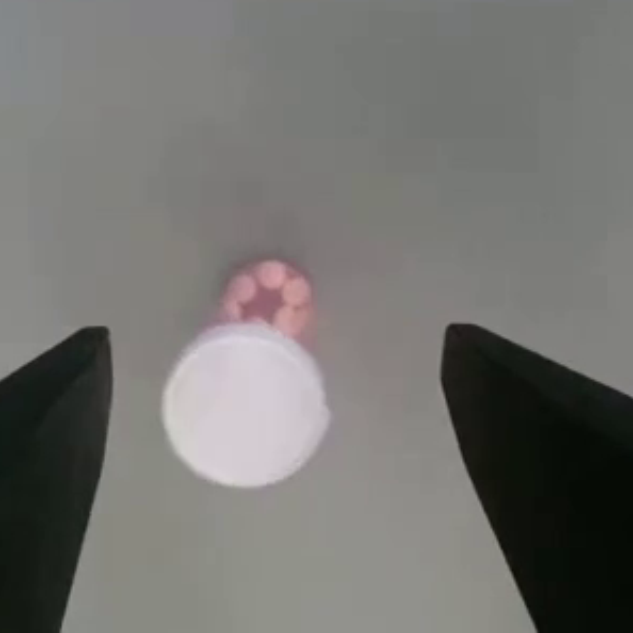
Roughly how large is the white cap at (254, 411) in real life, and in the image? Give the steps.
Real size ≈ 2.5 cm
Opposite edges: (173, 370), (318, 443)
Size in the image = √((318 − 173)² + (443 − 370)²) = 162 px
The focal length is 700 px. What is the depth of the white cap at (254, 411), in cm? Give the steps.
Depth = focal length × real size ÷ size in the image = 700 × 2.5 ÷ 162 = 10.8 cm
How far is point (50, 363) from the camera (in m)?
0.091
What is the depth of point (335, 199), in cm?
16.3
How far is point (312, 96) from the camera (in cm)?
16.0
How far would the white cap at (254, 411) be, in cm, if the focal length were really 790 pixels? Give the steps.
Depth = focal length × real size ÷ size in the image = 790 × 2.5 ÷ 162 = 12.2 cm
